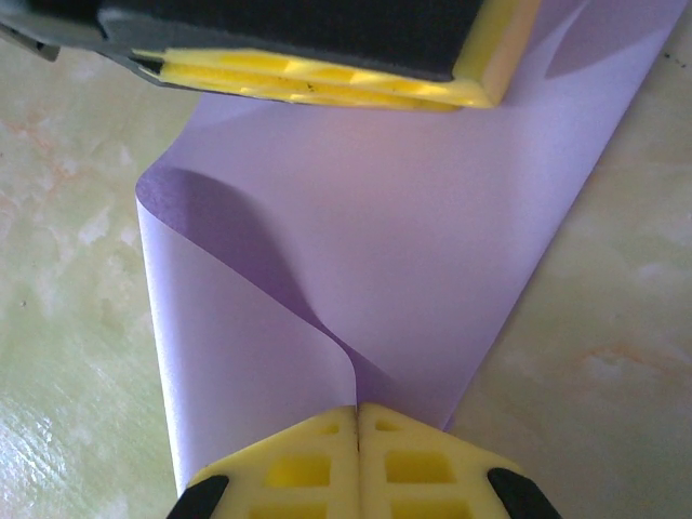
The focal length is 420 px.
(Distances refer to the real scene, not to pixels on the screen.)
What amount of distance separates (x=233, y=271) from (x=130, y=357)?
0.143 ft

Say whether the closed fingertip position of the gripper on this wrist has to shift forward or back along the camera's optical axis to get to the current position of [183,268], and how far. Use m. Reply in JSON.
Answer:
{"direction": "forward", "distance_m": 0.022}

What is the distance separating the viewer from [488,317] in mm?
88

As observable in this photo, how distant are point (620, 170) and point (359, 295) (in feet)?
0.194

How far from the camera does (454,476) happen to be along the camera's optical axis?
64mm

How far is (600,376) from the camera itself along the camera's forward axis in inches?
3.18

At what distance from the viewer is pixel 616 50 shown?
0.082 m

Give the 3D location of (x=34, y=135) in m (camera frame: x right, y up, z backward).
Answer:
(-0.108, 0.043, -0.143)

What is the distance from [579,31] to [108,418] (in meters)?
0.154

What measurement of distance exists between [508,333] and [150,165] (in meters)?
0.107

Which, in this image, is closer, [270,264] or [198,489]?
[198,489]

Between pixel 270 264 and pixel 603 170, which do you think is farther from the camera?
pixel 270 264

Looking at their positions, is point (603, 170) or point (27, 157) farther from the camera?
point (27, 157)

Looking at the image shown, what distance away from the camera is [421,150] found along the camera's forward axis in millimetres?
94

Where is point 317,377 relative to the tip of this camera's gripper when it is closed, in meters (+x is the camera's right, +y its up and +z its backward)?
(-0.009, 0.009, -0.006)

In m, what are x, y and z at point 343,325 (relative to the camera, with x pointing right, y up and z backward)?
(-0.001, -0.015, -0.098)

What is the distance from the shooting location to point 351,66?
0.044 m

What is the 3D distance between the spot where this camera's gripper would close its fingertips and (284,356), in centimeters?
2.4

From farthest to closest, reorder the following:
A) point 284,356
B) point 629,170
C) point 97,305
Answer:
1. point 97,305
2. point 284,356
3. point 629,170

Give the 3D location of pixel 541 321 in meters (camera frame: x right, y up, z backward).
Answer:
(0.039, -0.012, -0.085)

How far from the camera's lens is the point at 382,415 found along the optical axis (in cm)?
8.4

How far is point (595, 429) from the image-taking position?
80 mm

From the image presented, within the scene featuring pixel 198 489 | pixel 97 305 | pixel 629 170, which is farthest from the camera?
pixel 97 305

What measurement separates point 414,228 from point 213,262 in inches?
2.13

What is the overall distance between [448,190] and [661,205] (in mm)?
40

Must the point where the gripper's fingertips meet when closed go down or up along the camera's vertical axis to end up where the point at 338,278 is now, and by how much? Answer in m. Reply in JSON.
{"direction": "up", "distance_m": 0.032}

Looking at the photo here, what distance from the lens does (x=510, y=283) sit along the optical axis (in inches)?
3.42
